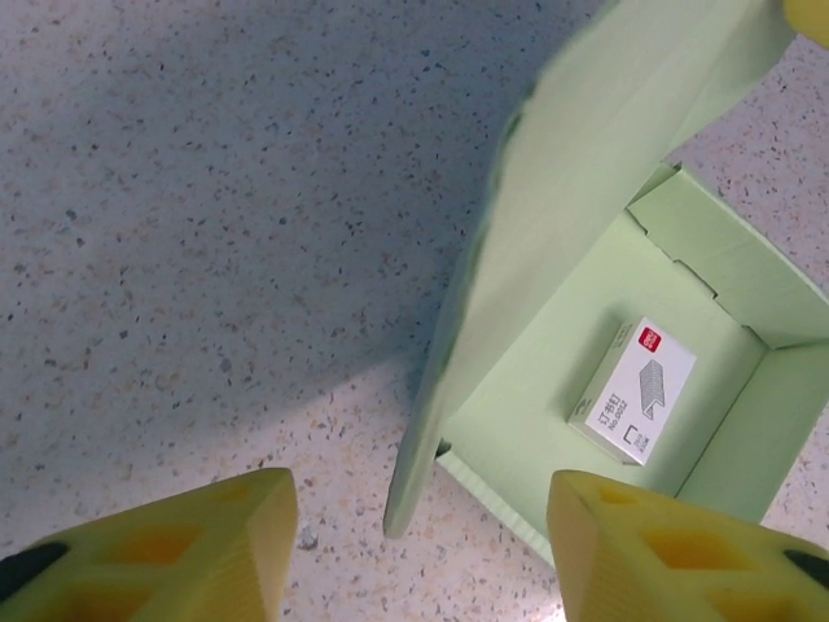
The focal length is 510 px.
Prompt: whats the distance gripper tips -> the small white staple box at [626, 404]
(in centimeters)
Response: About 13.7 cm.

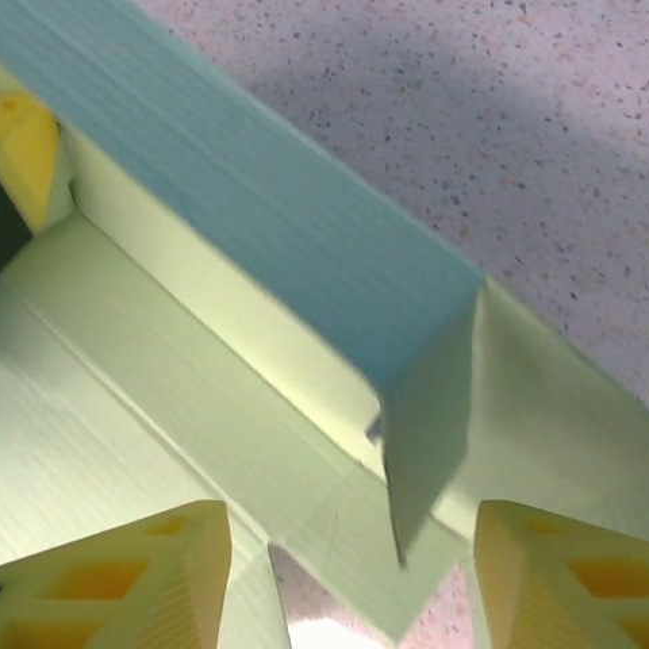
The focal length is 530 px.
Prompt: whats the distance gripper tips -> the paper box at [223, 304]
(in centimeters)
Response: About 10.0 cm.

